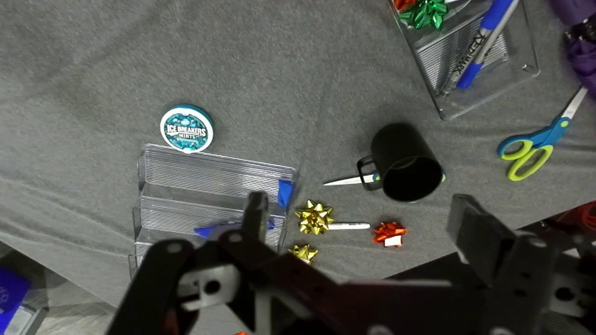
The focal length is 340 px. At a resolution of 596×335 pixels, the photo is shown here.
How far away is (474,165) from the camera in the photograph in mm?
595

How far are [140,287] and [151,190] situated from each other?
562 mm

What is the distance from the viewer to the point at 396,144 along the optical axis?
500 millimetres

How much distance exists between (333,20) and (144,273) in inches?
16.68

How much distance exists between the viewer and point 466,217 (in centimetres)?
14.6

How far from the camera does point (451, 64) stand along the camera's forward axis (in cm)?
47.9

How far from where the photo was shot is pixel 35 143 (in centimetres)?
54.0

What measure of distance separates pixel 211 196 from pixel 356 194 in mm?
265

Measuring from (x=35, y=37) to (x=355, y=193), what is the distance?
53.0cm

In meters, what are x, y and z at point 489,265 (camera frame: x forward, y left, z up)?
(0.130, -0.072, -0.037)

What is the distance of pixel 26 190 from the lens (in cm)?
59.7

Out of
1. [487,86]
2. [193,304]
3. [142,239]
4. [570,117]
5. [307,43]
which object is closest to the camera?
[193,304]

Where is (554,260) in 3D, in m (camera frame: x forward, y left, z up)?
(0.106, -0.079, -0.028)

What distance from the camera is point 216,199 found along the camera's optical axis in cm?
62.7

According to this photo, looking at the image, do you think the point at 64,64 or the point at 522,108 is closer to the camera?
the point at 64,64

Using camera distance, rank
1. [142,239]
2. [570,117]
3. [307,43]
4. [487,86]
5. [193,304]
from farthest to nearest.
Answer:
[142,239] → [570,117] → [487,86] → [307,43] → [193,304]

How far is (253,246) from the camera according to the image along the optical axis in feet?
0.366

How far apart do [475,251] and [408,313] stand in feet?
0.234

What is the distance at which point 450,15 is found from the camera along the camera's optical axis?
0.433 meters

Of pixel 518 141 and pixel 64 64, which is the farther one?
pixel 518 141

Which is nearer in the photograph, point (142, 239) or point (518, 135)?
point (518, 135)

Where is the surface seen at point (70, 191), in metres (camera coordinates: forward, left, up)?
(0.602, 0.402, -0.039)

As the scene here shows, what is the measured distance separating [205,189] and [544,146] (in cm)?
57.6
